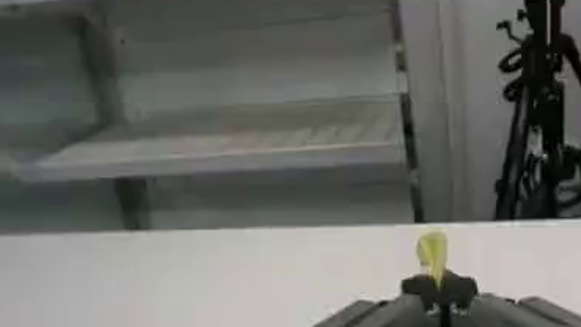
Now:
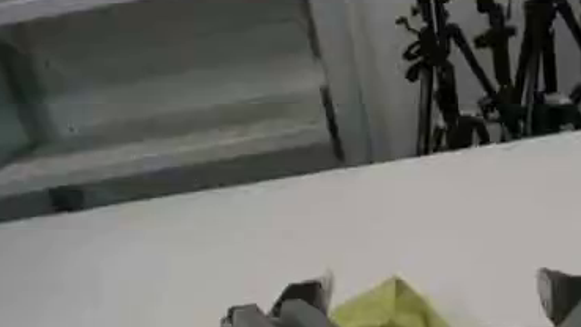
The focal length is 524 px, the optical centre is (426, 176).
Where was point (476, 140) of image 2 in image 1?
[578, 175]
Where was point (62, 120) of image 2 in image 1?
[132, 102]
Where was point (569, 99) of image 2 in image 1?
out of view
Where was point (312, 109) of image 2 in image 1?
[388, 117]
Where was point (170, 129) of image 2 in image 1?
[235, 124]
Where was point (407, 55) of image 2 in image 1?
[503, 66]
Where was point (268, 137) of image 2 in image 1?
[335, 148]
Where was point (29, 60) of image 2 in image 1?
[106, 36]
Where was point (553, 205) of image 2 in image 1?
out of view
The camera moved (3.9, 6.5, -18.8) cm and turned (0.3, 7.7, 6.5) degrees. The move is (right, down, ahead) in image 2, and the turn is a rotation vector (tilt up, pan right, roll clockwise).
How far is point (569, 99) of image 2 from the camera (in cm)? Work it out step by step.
Match in image 1: out of view, so can't triangulate
Depth ≈ 135.1 cm
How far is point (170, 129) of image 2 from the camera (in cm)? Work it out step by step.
Match in image 1: (235, 124)
Lens distortion: small
Corrected for the turn = (235, 124) rotated by (-0.3, -7.7, -6.5) degrees = (146, 151)
Disparity in x = 146 − 170 = -24 px
Pixels from centre = 146 − 426 = -280 px
Depth = (focal length × move right − pixels from centre × move ahead) ÷ disparity = (524 × 3.9 − (-280) × (-18.8)) ÷ (-24) = (2043.6 − 5264) ÷ (-24) = -3220.4 ÷ (-24) = 134.2 cm
